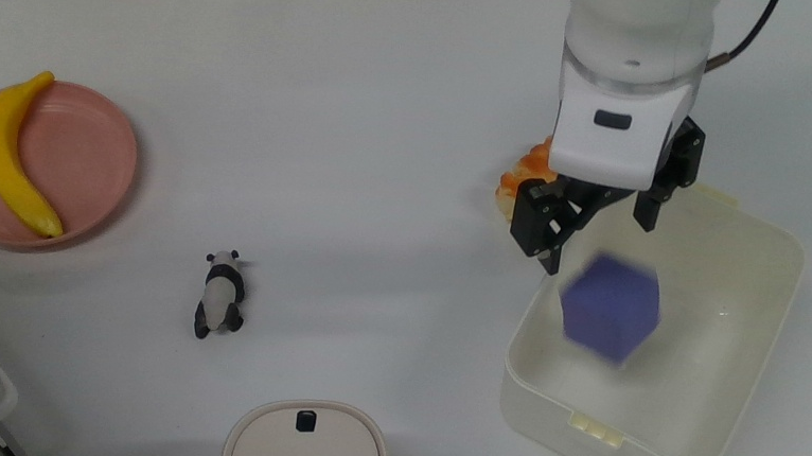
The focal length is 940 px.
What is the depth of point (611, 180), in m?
0.566
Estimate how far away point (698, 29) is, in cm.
53.4
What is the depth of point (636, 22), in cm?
51.8
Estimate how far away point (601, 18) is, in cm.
53.0
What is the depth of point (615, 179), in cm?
56.5
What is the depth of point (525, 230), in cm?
70.8
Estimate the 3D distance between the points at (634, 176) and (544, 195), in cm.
11.1
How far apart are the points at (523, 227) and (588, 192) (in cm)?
5.8
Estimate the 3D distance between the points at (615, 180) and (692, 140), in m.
0.152
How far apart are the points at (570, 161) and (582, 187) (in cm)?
10.5
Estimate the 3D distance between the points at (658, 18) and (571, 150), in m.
0.088
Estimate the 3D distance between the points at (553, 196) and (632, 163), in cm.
12.1
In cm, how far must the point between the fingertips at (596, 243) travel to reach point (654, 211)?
5.2
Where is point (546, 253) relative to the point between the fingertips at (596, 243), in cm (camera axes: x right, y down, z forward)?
-4.6, 1.2, -3.7
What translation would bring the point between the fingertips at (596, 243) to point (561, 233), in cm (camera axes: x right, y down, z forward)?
-3.9, -0.1, -6.0
